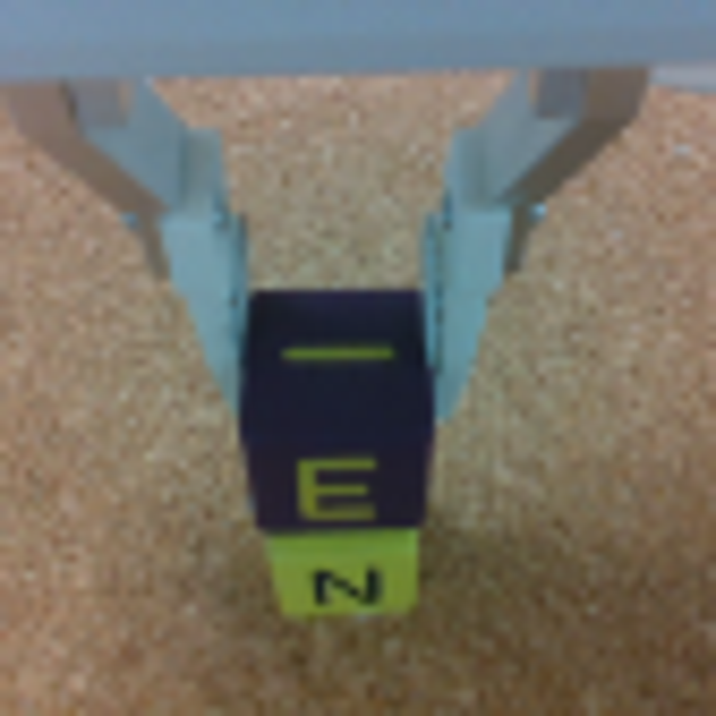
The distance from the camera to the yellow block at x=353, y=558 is 19.4 centimeters.
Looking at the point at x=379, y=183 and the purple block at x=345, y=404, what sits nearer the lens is the purple block at x=345, y=404.
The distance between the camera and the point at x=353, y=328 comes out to 17.5 centimeters.
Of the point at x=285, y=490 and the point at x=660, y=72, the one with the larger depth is the point at x=660, y=72.
